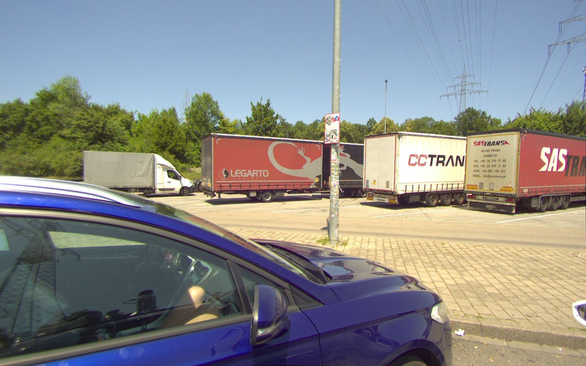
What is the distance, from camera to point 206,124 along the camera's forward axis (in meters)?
40.6

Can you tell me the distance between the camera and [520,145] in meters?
14.4

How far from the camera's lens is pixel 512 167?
14035mm

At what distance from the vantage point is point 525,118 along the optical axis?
126ft

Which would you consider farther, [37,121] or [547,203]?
[37,121]

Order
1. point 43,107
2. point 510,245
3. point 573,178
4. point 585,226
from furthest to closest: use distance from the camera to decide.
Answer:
point 43,107 → point 573,178 → point 585,226 → point 510,245

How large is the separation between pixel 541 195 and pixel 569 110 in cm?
2910

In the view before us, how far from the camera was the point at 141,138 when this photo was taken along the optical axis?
39.0 meters

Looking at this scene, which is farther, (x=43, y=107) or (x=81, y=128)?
(x=43, y=107)

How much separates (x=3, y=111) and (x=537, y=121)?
215 ft

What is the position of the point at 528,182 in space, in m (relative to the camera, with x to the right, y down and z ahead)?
(11.63, -0.11, 14.99)

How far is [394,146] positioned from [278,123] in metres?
33.7

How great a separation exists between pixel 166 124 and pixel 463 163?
32918 mm

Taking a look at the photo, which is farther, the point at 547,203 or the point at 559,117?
the point at 559,117

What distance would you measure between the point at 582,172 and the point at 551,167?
4253 mm

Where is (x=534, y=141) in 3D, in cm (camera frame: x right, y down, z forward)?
(1202, -208, 1507)

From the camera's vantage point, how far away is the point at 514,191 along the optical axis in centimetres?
1436

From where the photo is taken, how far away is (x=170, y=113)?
44.6 meters

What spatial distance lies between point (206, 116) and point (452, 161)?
35.3m

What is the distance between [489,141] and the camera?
598 inches

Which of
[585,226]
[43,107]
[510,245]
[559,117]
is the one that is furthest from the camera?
[43,107]

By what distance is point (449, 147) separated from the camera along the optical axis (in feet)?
59.2

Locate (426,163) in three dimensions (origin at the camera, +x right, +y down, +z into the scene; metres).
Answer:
(7.49, -1.16, 17.10)
